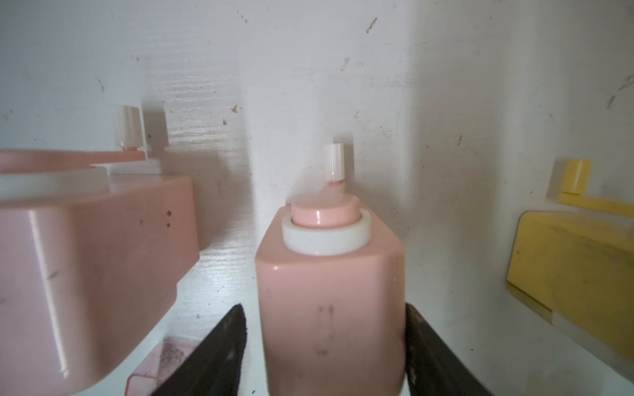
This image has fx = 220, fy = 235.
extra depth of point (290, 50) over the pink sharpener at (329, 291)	5.2 cm
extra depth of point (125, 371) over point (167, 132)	3.0 cm
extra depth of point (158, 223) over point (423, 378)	2.2 cm
